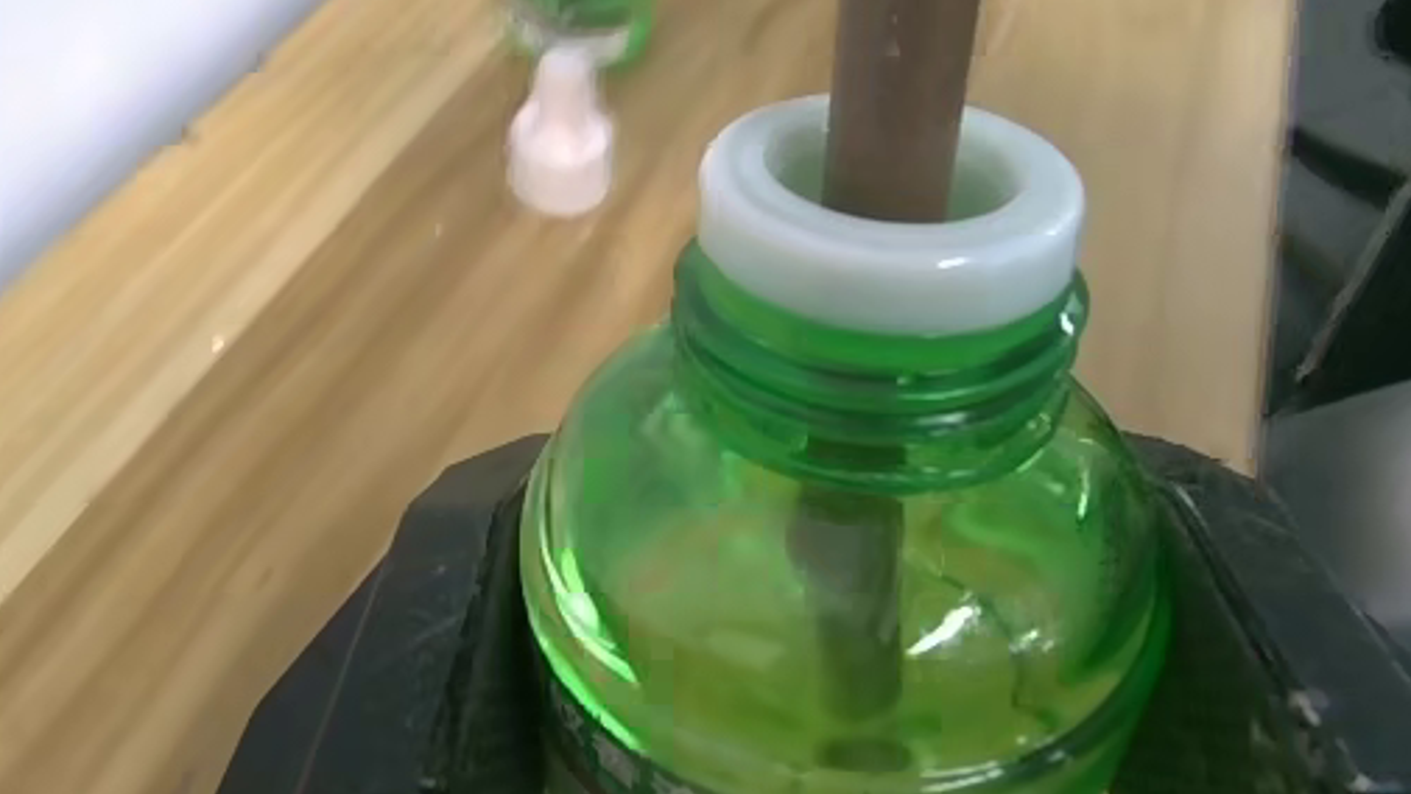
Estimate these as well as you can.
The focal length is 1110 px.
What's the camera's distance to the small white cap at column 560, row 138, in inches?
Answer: About 11.5 inches from the camera.
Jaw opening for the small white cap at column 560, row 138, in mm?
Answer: I'd estimate 28 millimetres.
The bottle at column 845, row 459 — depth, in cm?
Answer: Close to 6.3 centimetres.
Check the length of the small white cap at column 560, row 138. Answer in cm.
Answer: I'd say 4.4 centimetres.
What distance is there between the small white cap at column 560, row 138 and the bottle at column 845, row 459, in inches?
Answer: Looks like 9.5 inches.
